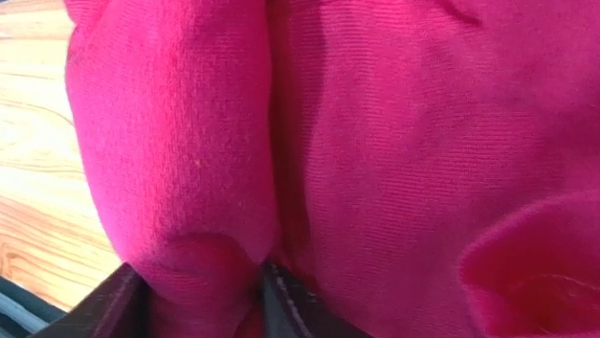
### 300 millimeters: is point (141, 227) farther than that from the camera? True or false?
False.

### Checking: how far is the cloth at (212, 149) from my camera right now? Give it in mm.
116 millimeters.

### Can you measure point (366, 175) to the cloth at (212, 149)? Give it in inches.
1.2 inches.

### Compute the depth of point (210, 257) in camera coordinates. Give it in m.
0.122 meters.

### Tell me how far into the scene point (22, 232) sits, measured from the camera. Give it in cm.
25.4 centimeters.

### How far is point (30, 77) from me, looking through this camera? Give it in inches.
8.1 inches.

